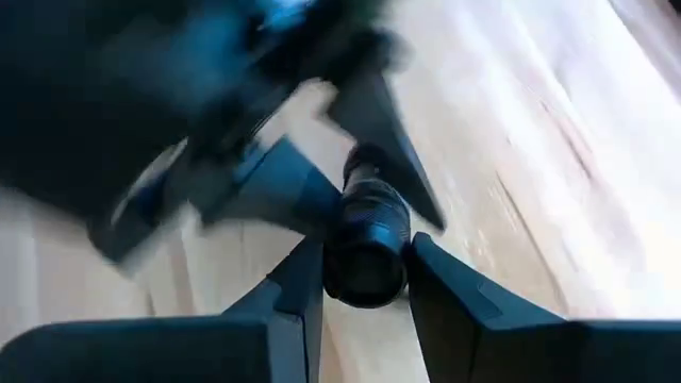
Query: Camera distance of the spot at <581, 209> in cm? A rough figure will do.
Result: About 23 centimetres
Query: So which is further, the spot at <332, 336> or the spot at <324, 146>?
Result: The spot at <324, 146>
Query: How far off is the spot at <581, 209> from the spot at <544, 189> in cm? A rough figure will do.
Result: About 3 centimetres
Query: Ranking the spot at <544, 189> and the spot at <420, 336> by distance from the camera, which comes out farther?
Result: The spot at <544, 189>
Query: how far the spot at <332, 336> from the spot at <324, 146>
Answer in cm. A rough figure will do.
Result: About 12 centimetres
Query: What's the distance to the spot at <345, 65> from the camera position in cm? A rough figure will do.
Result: About 9 centimetres
